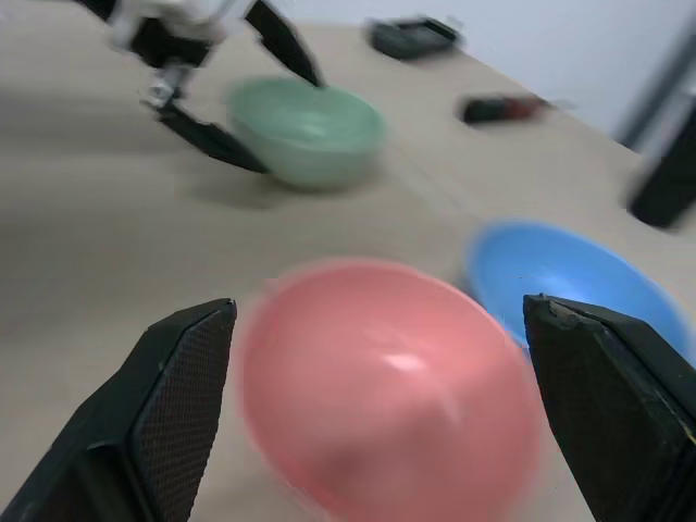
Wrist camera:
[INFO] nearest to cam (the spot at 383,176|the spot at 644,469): The spot at 644,469
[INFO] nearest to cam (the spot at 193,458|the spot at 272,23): The spot at 193,458
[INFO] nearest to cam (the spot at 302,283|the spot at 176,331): The spot at 176,331
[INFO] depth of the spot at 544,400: 9.0 cm
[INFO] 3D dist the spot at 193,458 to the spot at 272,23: 30.2 cm
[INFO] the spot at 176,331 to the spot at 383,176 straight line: 34.4 cm
